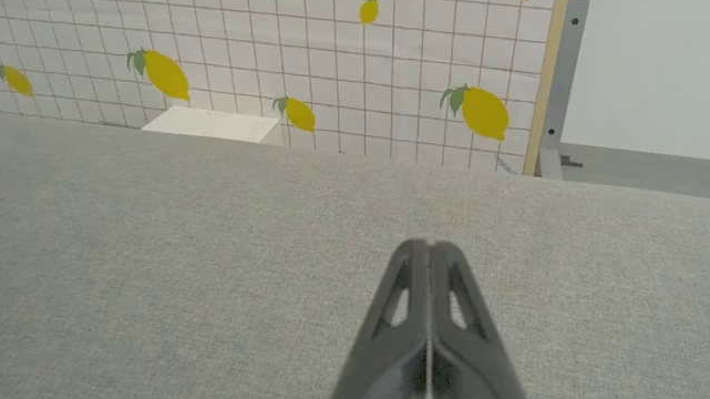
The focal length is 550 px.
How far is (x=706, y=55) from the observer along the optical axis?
3.032ft

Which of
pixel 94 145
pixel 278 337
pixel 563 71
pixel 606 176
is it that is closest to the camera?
pixel 278 337

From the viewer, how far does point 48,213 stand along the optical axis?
0.39 meters

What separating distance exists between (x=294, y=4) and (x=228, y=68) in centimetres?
18.1

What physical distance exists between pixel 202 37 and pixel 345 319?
826 mm

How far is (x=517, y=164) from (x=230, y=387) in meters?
0.77

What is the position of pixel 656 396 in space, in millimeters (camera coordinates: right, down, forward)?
(147, 97, 253)

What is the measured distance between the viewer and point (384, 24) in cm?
89.1

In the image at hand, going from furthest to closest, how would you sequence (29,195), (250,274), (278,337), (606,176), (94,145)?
(606,176) → (94,145) → (29,195) → (250,274) → (278,337)

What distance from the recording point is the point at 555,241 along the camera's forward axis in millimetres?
359

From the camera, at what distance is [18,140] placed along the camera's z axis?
1.642 ft

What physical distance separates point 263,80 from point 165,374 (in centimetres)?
80.0

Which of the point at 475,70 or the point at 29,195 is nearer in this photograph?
the point at 29,195

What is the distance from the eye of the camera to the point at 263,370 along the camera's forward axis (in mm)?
271

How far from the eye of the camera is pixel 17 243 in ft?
1.18

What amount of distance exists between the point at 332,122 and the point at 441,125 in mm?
202

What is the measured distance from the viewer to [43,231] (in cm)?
37.0

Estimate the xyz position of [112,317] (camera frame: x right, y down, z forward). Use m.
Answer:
(-0.129, 0.063, 0.304)

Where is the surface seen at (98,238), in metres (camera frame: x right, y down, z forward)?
(-0.162, 0.025, 0.363)

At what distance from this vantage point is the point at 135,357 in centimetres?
28.1

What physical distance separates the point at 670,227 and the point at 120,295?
36.8 cm

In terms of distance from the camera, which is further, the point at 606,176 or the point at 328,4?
the point at 606,176

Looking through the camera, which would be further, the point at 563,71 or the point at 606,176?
the point at 606,176
